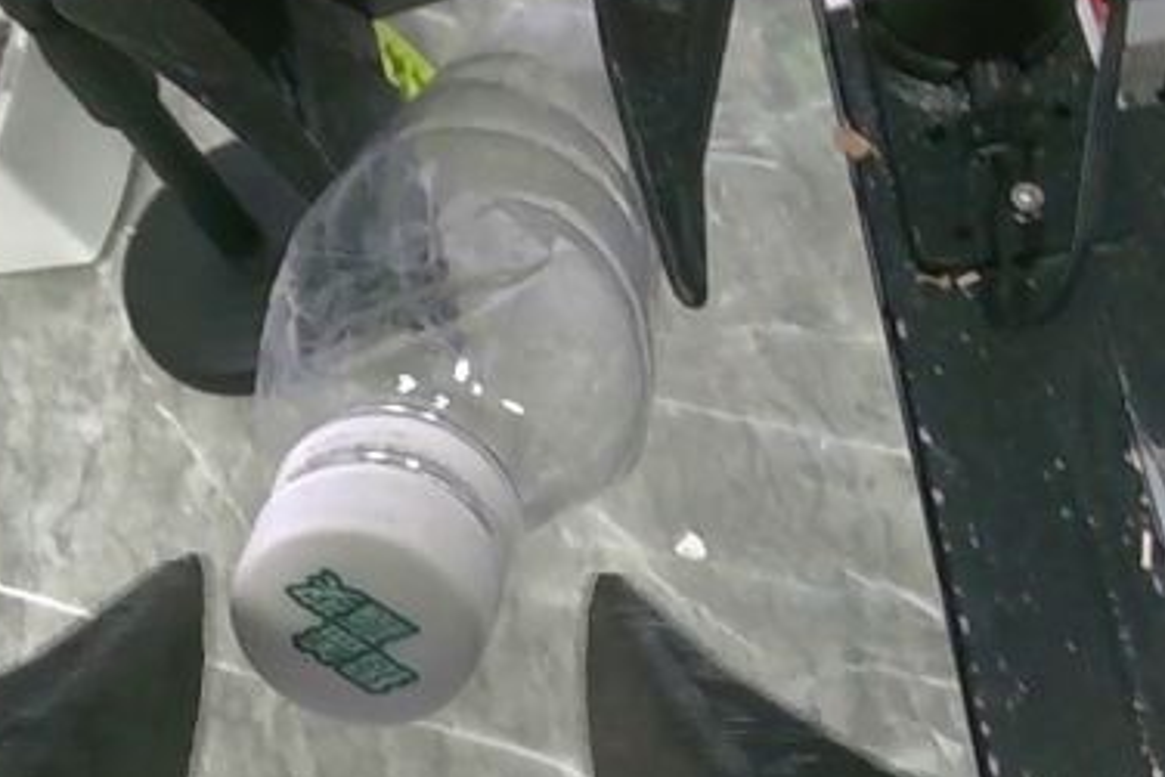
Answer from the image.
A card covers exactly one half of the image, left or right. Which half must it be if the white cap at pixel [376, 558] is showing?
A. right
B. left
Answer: A. right
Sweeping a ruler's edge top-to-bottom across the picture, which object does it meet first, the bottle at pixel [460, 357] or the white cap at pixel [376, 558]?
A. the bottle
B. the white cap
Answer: A. the bottle
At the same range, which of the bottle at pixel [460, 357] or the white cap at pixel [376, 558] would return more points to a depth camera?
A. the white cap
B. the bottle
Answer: B. the bottle
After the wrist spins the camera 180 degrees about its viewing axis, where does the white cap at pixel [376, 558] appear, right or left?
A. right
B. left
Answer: A. right
